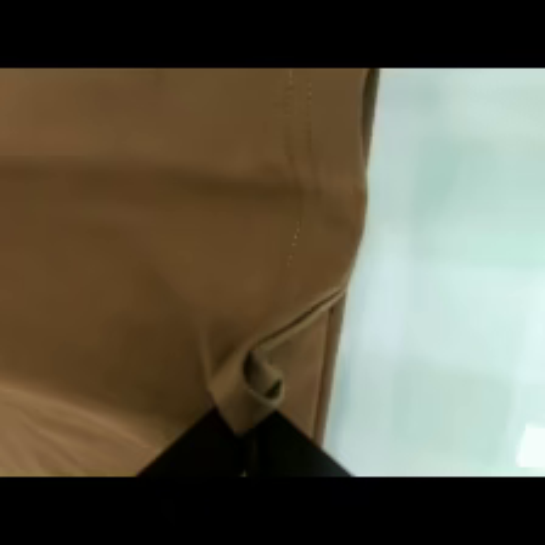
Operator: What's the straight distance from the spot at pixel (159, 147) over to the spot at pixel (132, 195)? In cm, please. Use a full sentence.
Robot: The vector from the spot at pixel (159, 147) to the spot at pixel (132, 195) has a length of 2.1 cm.
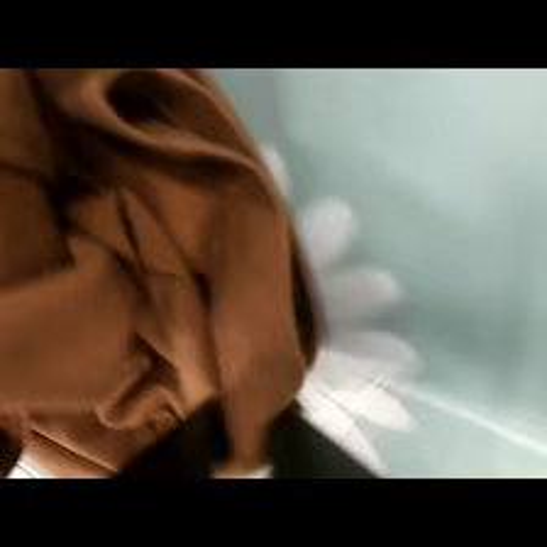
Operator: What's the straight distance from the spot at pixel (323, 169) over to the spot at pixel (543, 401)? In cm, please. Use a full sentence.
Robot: The vector from the spot at pixel (323, 169) to the spot at pixel (543, 401) has a length of 7.9 cm.
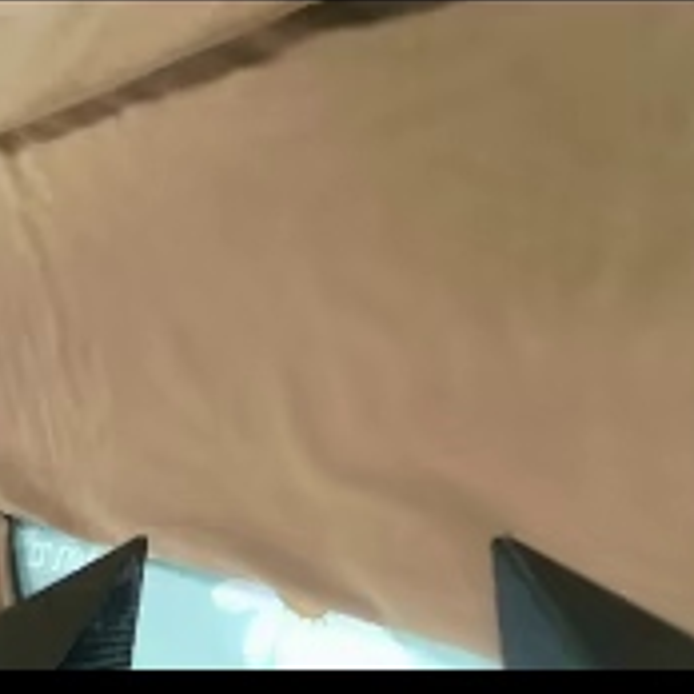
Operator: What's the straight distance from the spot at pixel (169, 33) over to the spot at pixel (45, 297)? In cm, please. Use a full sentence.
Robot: The vector from the spot at pixel (169, 33) to the spot at pixel (45, 297) has a length of 15.6 cm.
